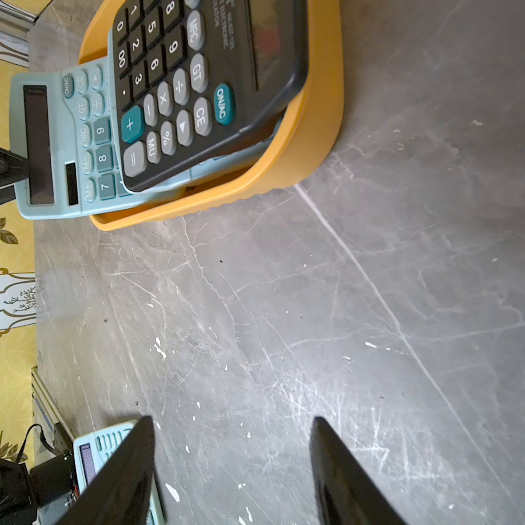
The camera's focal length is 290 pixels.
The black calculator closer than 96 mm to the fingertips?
Nope

